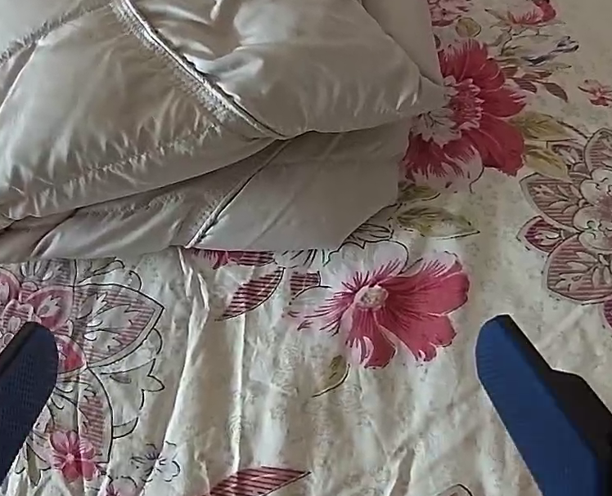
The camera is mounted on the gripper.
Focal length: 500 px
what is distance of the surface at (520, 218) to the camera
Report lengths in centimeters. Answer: 24.9cm.
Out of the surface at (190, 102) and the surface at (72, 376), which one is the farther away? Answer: Probably the surface at (72, 376).
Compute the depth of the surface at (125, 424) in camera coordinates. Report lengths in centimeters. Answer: Depth: 22.9cm.
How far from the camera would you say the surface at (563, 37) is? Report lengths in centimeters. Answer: 30.4cm from the camera.
